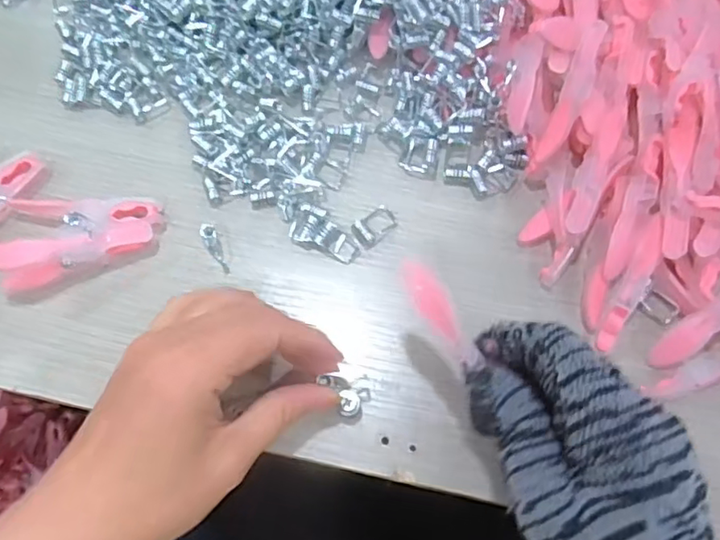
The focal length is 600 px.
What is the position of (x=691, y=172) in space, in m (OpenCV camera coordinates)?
(0.165, -0.049, 0.299)

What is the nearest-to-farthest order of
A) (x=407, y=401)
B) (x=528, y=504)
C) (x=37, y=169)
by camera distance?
(x=528, y=504) < (x=407, y=401) < (x=37, y=169)

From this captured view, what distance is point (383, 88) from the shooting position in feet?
1.15

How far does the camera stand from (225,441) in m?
0.24

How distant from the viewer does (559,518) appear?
21.1 centimetres

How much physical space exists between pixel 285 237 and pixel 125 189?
0.307 ft

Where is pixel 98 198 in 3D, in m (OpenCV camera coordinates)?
(-0.141, -0.039, 0.325)

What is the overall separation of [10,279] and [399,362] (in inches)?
8.07

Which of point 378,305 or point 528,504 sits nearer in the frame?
point 528,504

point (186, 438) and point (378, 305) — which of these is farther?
point (378, 305)

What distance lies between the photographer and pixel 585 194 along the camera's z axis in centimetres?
30.1

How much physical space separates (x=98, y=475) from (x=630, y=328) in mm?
250

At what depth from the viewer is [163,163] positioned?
13.25 inches

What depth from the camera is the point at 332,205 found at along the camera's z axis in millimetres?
326

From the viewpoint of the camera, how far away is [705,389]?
0.29 meters

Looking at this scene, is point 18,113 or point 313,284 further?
point 18,113

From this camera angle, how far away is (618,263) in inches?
11.85

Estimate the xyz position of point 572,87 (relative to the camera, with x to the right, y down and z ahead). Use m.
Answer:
(0.112, -0.096, 0.317)

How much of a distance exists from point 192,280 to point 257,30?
0.15 m

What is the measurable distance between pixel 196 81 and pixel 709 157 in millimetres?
279

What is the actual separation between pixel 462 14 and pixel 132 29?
0.645 feet

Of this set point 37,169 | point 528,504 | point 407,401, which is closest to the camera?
point 528,504

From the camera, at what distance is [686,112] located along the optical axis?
30.4cm
